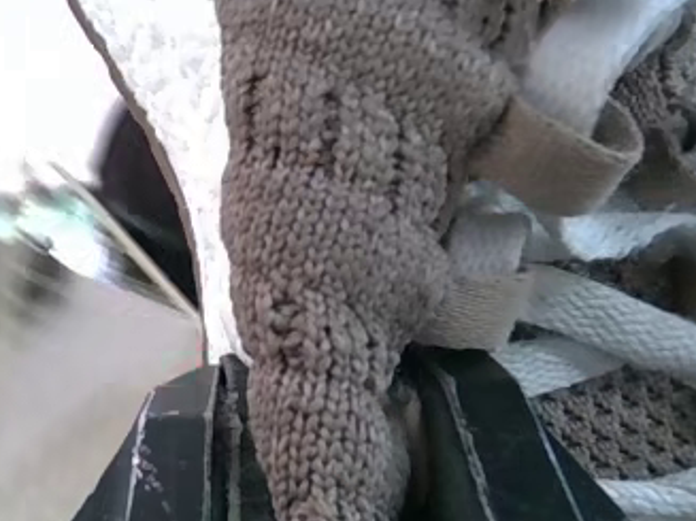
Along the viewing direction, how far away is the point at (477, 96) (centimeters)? Maybe 7.7 centimeters.
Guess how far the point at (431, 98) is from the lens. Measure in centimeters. Approximately 7.6 centimeters.
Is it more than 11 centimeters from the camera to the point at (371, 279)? No.
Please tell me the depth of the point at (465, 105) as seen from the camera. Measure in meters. It's 0.077 meters away.
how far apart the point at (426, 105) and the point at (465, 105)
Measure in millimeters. That's roughly 3 millimeters.
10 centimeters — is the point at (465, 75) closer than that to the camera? Yes.
